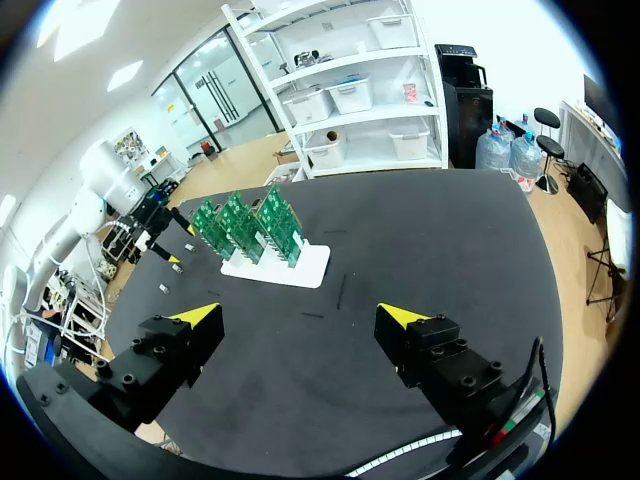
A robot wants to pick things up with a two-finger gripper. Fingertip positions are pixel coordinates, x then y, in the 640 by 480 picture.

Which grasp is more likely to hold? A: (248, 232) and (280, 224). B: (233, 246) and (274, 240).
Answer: A

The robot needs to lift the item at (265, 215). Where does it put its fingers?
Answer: [[248, 231], [295, 192]]

